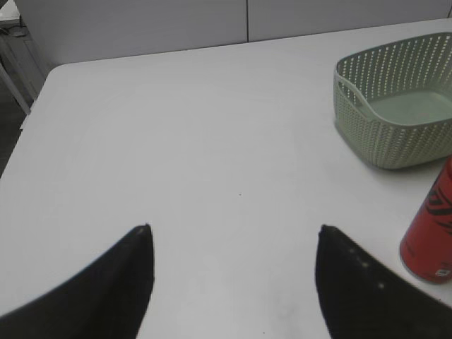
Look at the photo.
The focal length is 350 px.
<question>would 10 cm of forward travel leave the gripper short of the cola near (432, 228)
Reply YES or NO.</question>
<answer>YES.</answer>
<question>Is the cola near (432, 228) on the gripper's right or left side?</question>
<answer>Right.</answer>
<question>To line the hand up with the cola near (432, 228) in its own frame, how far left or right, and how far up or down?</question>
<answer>Right: 17.0 cm and down: 8.8 cm.</answer>
